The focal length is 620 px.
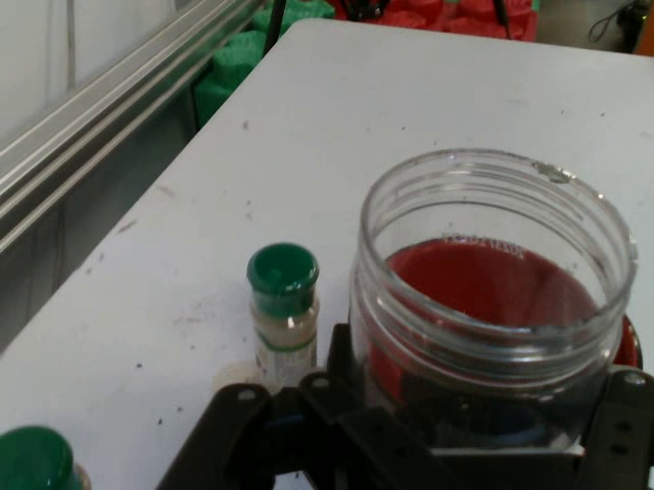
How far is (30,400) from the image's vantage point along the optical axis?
383mm

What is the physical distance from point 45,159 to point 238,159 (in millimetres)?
194

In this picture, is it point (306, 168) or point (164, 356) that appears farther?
point (306, 168)

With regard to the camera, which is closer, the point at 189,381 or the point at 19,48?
the point at 189,381

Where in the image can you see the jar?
(491, 297)

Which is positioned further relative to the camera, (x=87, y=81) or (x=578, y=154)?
(x=87, y=81)

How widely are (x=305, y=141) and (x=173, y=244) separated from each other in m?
0.190

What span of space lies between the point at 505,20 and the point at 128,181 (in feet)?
2.075

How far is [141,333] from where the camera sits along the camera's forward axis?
1.395 ft

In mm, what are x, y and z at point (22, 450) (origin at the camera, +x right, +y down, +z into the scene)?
(-118, 80, 241)

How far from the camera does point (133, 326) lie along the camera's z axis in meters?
0.430

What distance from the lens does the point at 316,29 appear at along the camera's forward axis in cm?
83.8

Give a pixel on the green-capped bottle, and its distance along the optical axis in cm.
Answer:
(284, 315), 32.7 cm

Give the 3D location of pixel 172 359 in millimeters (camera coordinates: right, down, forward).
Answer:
(-102, 75, 408)

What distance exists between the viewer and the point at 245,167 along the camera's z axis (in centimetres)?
58.3

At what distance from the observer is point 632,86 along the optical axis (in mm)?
713

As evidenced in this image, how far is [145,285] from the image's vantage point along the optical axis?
0.461 m

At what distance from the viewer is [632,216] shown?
0.526 m

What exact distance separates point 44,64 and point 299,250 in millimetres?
531
